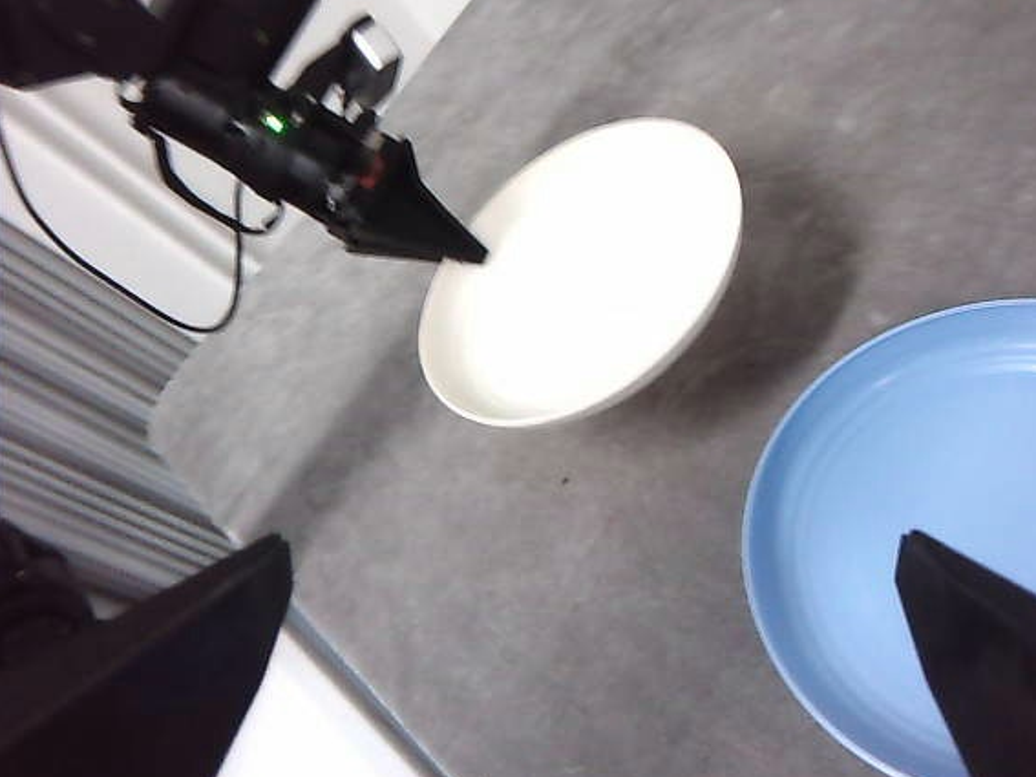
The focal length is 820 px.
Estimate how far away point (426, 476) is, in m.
0.517
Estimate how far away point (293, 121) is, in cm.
40.2
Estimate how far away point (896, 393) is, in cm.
36.8
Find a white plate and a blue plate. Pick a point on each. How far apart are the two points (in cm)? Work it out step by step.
White plate: pixel (613, 234), depth ≈ 46.1 cm
Blue plate: pixel (991, 426), depth ≈ 34.3 cm
Offset in the image plane ≈ 18.2 cm
Depth offset = 46.1 - 34.3 = 11.8 cm
Distance = √(offset in the image plane² + depth offset²) = √(18.2² + 11.8²) = 21.7 cm
